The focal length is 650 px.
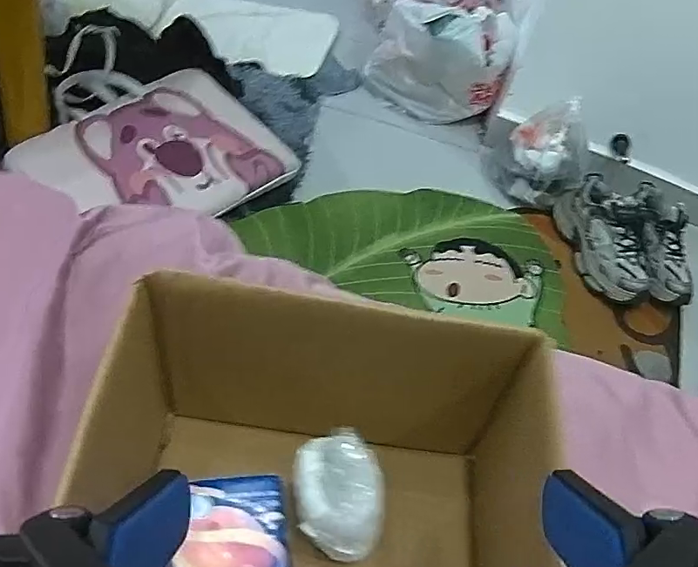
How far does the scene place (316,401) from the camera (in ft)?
0.849

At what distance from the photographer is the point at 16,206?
12.83 inches

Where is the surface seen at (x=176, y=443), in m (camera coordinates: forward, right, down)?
(0.264, -0.074, 0.067)

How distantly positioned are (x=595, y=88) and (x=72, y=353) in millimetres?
1124

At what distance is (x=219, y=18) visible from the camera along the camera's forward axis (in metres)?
1.329

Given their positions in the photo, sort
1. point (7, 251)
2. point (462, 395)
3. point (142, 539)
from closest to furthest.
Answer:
point (142, 539) < point (462, 395) < point (7, 251)

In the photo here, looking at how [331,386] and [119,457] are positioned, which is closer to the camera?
[119,457]

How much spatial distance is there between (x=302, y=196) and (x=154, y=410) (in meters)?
0.827

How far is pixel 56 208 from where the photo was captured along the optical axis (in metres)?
0.330

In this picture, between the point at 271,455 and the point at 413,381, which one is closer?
the point at 413,381

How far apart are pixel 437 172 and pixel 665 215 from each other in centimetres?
42.3

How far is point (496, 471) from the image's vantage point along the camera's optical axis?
245 millimetres

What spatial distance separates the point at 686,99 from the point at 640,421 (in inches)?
39.99

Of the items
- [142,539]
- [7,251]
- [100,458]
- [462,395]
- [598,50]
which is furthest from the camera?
[598,50]

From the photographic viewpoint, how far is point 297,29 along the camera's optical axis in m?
1.368

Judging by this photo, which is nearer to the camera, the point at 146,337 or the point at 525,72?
the point at 146,337

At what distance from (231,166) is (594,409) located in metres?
0.721

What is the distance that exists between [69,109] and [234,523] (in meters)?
0.891

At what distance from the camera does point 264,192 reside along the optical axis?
102.1 centimetres

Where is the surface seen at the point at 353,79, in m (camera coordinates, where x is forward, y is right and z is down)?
(1.289, 0.007, -0.419)

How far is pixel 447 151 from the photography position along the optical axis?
47.54 inches

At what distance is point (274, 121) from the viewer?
1.141m

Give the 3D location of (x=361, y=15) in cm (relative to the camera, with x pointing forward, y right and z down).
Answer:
(152.8, 2.7, -67.3)
